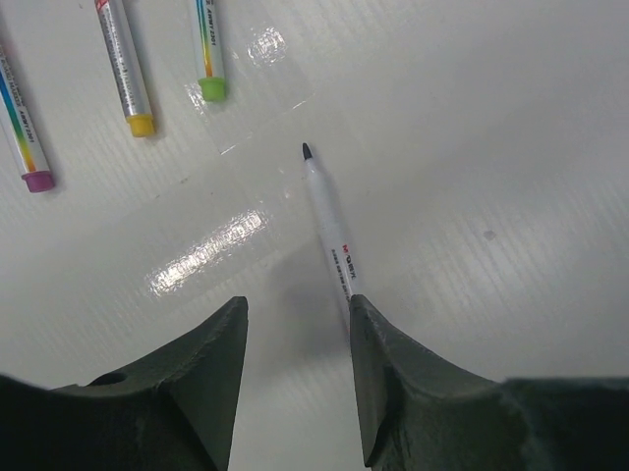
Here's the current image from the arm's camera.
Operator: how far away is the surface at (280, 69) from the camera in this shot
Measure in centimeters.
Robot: 15.8 cm
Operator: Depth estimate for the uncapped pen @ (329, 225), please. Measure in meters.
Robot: 0.167 m
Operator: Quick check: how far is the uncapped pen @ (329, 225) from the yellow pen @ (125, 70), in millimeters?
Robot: 105 mm
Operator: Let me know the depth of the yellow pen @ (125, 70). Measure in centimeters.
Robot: 15.4 cm
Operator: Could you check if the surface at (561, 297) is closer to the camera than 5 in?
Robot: No
